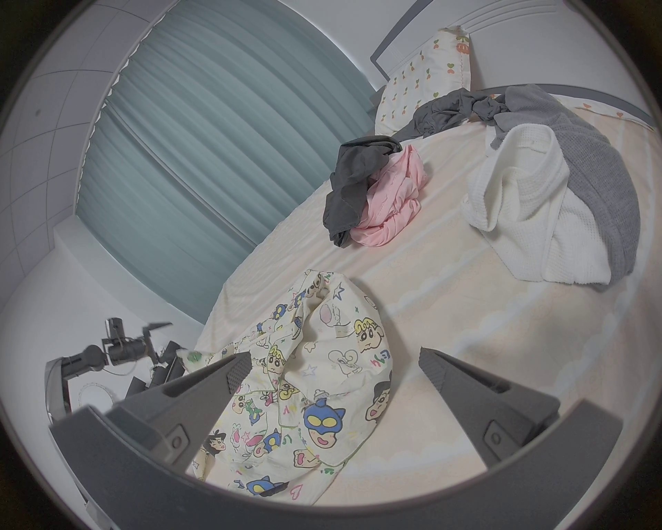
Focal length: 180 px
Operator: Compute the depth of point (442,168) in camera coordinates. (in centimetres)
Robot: around 30.5 cm
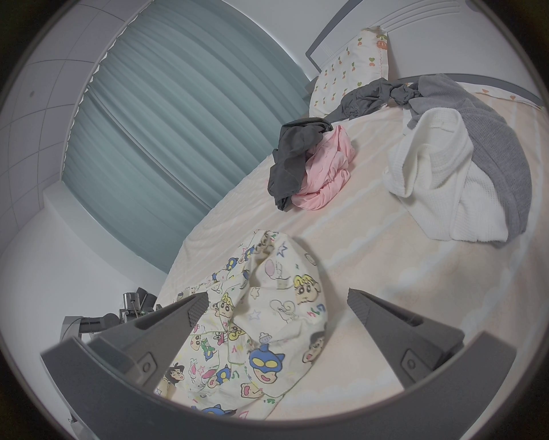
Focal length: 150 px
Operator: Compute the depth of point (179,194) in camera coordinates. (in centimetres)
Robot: around 149.3 cm
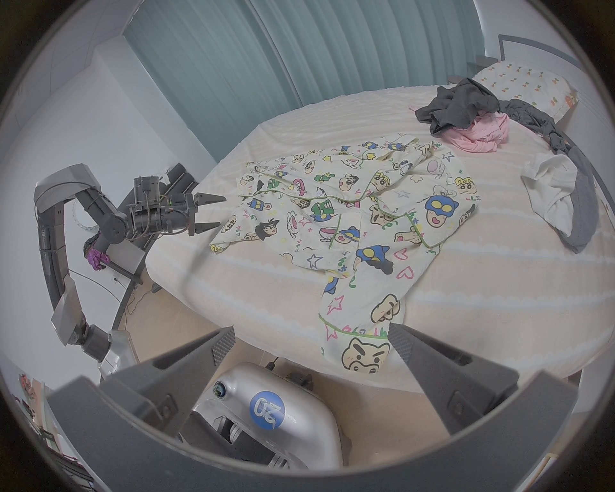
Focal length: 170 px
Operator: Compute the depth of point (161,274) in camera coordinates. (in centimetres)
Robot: around 47.9 cm
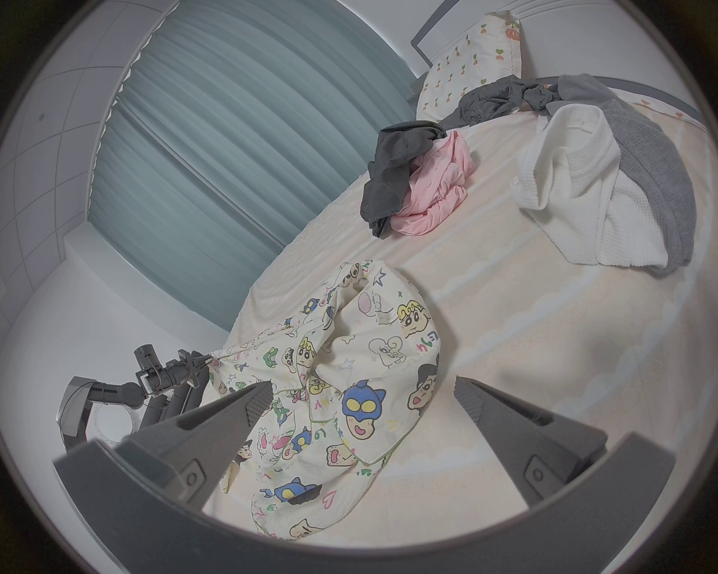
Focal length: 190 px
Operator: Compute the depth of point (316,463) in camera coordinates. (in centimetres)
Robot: around 15.4 cm
